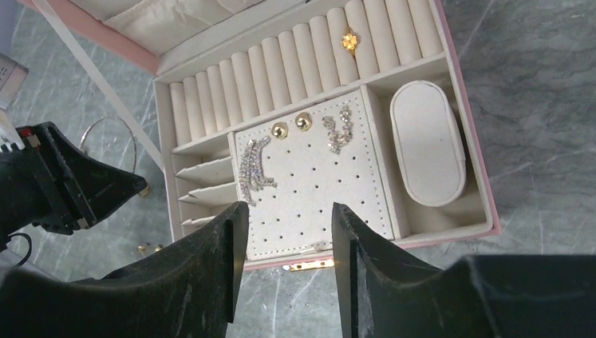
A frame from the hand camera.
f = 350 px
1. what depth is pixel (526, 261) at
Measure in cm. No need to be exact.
About 3 centimetres from the camera.
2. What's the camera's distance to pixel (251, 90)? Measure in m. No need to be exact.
0.27 metres from the camera.
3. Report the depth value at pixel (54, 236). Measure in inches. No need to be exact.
Estimated at 20 inches.
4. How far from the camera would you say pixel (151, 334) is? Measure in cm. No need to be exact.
I'd say 6 centimetres.
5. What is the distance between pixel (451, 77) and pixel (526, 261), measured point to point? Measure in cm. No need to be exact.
I get 19 centimetres.
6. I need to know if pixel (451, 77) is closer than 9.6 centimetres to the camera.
No.
